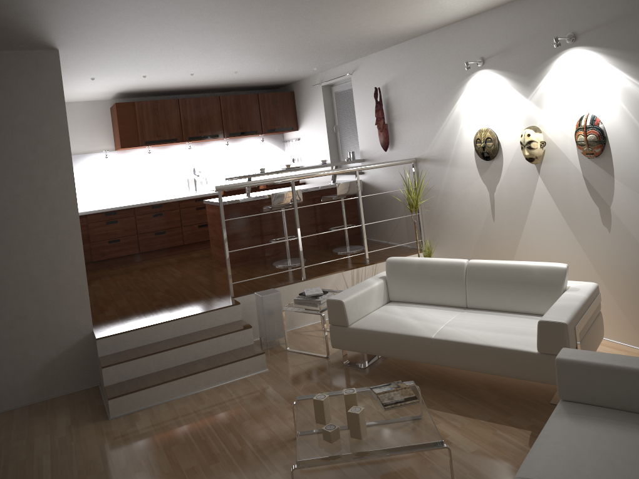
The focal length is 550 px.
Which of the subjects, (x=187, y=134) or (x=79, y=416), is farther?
(x=187, y=134)

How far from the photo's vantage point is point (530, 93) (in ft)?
14.8

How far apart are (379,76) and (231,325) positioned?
11.2 feet

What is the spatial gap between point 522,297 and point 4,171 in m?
4.06

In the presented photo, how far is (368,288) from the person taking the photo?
4.56 meters

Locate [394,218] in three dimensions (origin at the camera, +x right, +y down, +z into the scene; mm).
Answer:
(910, -263, 6710)

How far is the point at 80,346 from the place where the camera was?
4.72 m

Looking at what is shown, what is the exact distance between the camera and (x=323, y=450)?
294 cm

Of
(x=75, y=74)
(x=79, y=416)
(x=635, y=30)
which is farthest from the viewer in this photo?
(x=75, y=74)

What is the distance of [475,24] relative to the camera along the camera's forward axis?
4880 mm

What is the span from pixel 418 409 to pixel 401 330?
0.89 m

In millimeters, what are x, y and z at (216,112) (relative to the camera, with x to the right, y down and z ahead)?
(-1536, -1881, 7983)

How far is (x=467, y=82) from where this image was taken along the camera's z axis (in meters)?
5.14

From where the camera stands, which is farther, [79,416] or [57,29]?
[79,416]

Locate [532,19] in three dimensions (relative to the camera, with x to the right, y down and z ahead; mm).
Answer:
(1768, -1814, 4325)

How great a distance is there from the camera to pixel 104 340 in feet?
15.0

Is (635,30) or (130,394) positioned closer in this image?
(635,30)

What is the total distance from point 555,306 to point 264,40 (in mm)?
3298

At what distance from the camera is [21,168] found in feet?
14.3

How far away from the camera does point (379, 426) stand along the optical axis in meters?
3.10

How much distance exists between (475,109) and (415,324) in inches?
88.1

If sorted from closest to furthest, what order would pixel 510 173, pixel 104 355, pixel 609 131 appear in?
pixel 609 131 → pixel 104 355 → pixel 510 173

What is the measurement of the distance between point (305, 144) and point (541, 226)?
4534 mm
